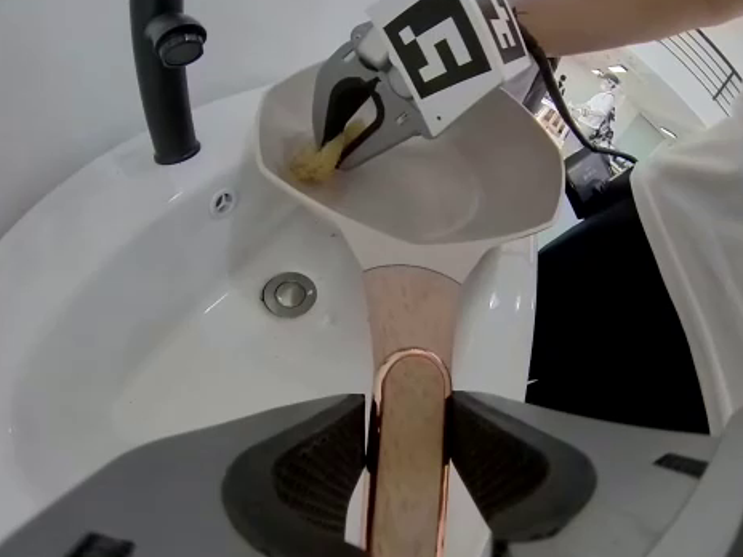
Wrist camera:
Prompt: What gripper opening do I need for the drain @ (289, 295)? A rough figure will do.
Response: 5 cm

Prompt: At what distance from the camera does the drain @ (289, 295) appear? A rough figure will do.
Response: 25 cm

